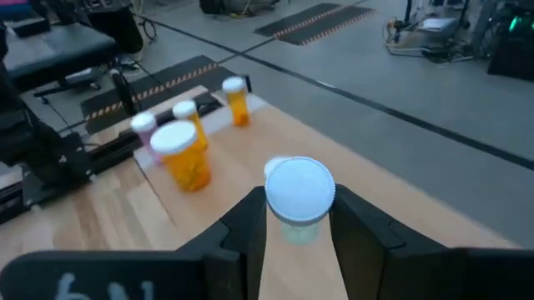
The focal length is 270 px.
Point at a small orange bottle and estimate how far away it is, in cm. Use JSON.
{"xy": [234, 84], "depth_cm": 33.9}
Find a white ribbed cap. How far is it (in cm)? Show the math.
Location: (173, 137)
Endpoints: (151, 147), (194, 129)
Size in the image = √((194 - 151)² + (147 - 129)²) = 47 px
Actual size ≈ 4.4 cm
Depth = focal length · actual size / size in the image = 270 · 4.4 / 47 = 25.3 cm
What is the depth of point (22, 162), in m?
0.49
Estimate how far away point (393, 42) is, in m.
2.85
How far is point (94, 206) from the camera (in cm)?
50.4
